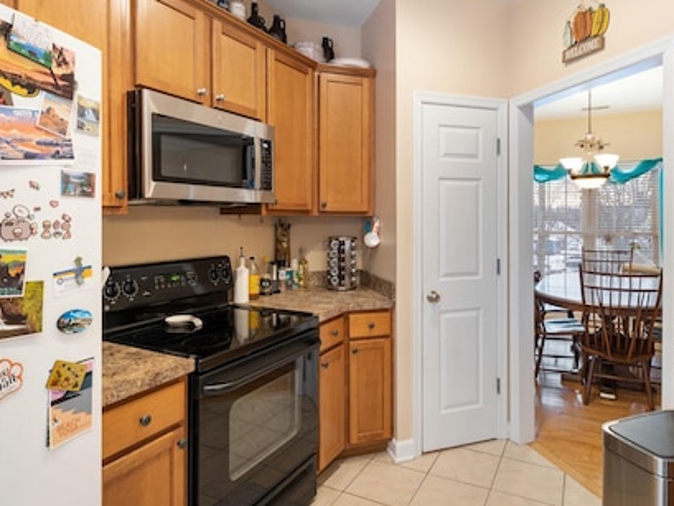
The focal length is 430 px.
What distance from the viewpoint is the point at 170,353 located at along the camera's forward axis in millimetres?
1547

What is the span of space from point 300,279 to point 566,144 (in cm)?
433

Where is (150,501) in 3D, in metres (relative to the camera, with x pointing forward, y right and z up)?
(1.41, -0.56, -0.75)

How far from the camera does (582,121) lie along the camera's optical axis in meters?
5.21

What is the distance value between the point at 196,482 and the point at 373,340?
1166 mm

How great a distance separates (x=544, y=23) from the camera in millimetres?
2209

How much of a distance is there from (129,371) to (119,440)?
186mm

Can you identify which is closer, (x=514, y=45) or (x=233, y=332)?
(x=233, y=332)

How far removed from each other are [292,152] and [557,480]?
2283mm

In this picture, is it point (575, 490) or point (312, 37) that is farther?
point (312, 37)

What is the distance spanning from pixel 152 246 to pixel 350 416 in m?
1.37

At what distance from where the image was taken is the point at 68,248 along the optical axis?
99cm

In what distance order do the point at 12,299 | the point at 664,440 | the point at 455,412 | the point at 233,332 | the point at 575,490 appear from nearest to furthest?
the point at 12,299 < the point at 664,440 < the point at 233,332 < the point at 575,490 < the point at 455,412

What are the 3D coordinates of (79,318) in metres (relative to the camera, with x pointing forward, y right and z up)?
(1.02, -0.57, -0.14)

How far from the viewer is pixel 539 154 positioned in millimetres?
5469

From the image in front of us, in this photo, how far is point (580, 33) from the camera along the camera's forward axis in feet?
6.43

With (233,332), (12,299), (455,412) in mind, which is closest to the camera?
(12,299)

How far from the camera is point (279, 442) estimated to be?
192 centimetres

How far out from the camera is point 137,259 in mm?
2062

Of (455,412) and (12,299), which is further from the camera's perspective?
(455,412)

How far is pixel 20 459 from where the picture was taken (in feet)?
3.02

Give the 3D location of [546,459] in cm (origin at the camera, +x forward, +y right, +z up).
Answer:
(248, 122, -119)

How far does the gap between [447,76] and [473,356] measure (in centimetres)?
168
